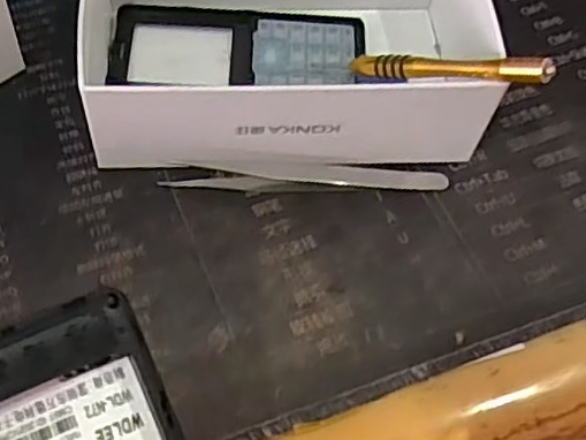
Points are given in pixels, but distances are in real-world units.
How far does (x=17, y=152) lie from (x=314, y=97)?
13.9 cm

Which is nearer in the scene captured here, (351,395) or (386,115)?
(351,395)

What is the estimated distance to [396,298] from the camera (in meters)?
0.313

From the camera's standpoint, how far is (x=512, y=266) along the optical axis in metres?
0.328

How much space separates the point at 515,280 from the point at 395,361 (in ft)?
0.219

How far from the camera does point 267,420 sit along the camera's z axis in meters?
0.279

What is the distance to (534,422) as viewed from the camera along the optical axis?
11.81 inches

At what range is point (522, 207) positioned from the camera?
1.130 feet

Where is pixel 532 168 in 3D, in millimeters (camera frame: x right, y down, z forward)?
(111, -24, 354)

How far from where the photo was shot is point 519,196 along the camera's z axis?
1.138ft

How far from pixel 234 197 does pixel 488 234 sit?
114 mm

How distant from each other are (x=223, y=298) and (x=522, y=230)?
0.138 metres

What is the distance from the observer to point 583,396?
307mm

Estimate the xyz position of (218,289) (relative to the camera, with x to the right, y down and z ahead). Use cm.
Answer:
(-3.1, 2.9, 30.6)

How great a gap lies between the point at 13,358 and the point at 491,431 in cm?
20.3

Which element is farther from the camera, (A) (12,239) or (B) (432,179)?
(B) (432,179)

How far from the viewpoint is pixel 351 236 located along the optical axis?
0.326 meters

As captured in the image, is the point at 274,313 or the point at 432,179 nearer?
the point at 274,313

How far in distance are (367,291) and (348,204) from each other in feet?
0.146

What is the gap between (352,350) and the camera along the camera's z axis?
29.9 cm

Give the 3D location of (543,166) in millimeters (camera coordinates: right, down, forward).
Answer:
(117, -25, 356)
